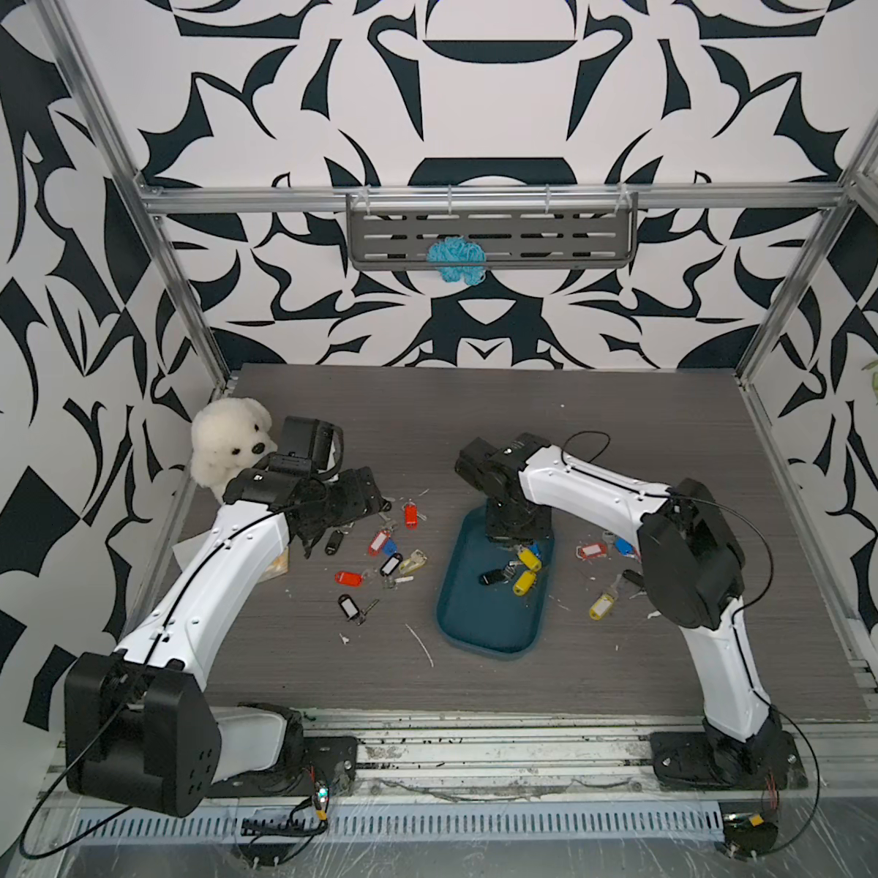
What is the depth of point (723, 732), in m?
0.655
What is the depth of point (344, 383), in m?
1.221
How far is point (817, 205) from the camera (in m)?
0.958
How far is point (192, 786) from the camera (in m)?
0.426
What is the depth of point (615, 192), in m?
0.941
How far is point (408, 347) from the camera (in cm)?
122.0
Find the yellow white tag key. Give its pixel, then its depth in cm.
(603, 605), 89.7 cm
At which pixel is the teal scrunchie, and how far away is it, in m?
(450, 249), 0.923 m
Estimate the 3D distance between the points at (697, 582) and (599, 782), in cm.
38.3
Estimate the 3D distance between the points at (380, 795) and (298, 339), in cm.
85.2
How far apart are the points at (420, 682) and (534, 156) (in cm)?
83.8
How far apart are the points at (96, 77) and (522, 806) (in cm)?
118.0
